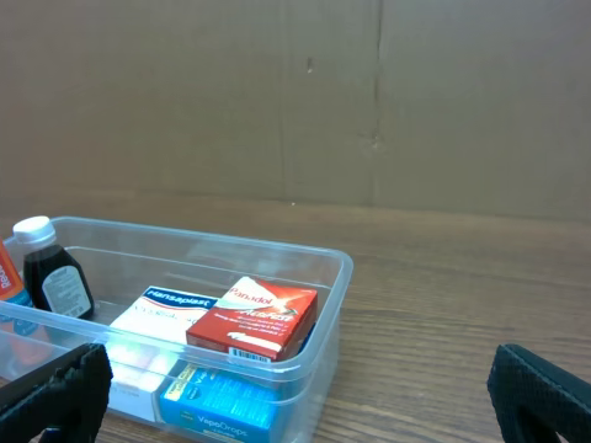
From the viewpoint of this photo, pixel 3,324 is 29.3 cm away.
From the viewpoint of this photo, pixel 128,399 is 28.9 cm away.
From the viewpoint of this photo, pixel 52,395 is 7.5 cm away.
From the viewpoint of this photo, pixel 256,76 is 61.8 cm away.
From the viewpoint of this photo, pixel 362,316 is 39.8 cm away.
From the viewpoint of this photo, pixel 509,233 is 53.6 cm away.
